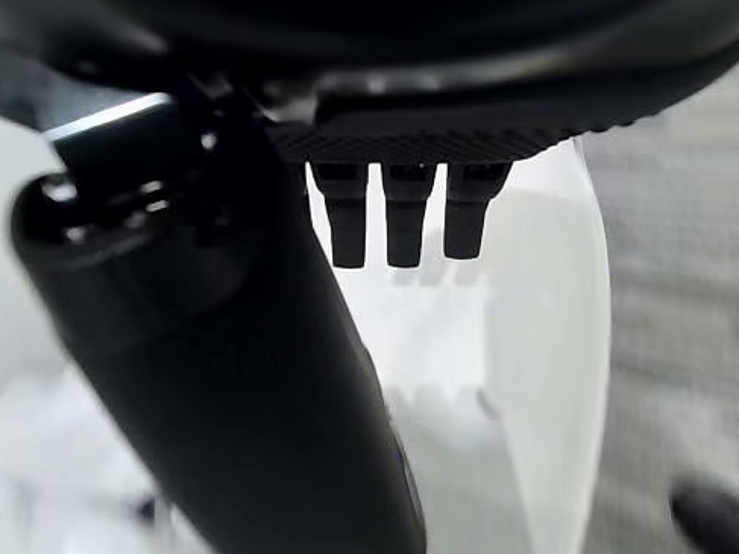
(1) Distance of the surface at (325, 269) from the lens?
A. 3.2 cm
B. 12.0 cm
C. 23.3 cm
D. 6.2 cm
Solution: D
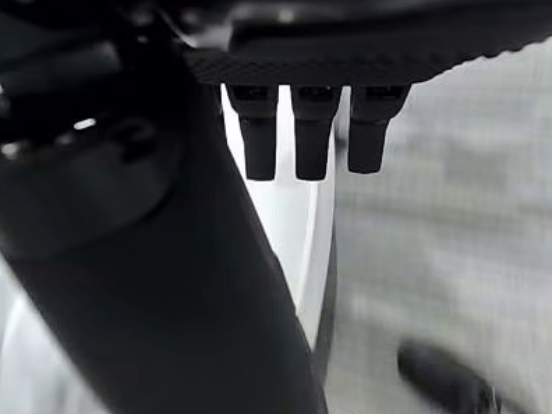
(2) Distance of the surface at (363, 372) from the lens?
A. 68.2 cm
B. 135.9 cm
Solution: A
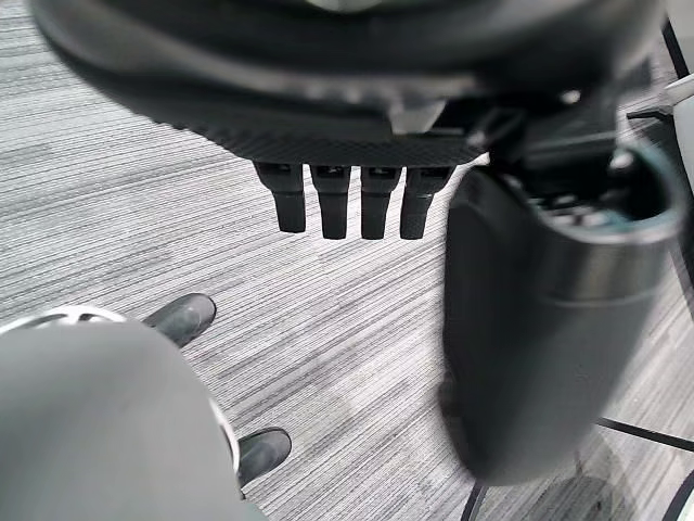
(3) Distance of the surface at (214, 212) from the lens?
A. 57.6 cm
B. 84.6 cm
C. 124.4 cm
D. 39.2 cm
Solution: A
